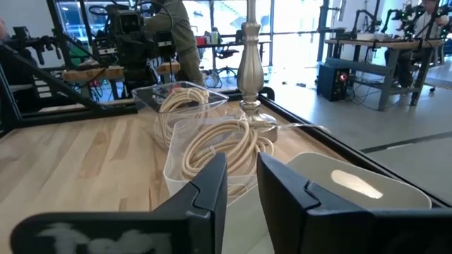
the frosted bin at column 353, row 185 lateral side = right
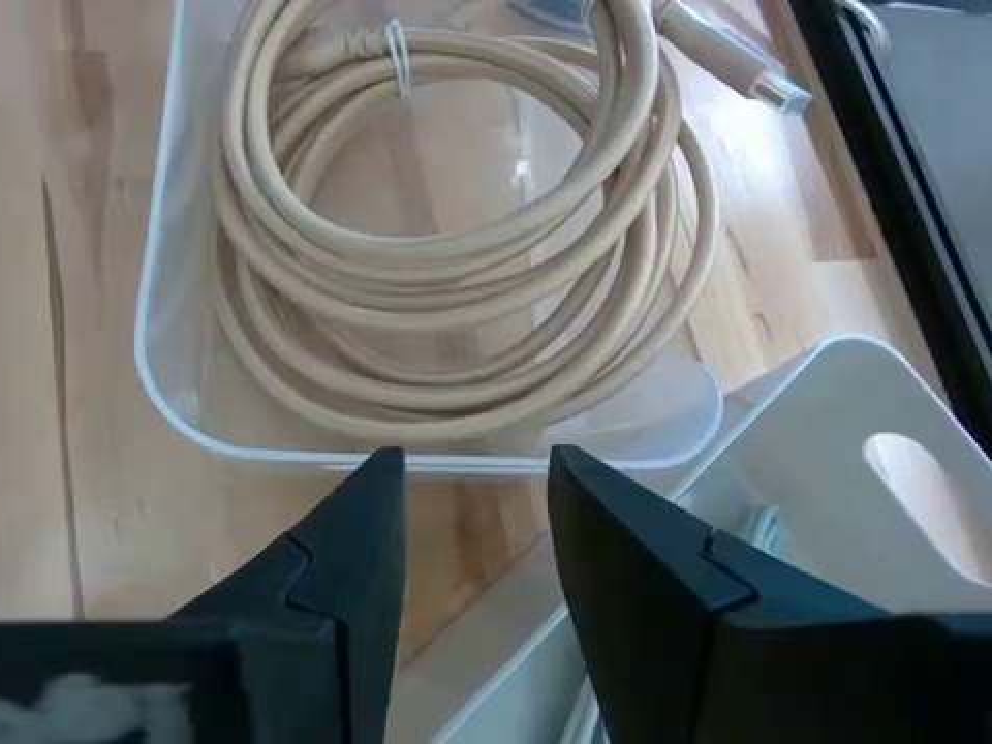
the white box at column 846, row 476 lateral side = right
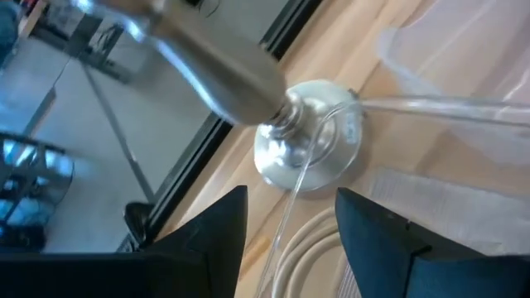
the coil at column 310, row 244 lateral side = right
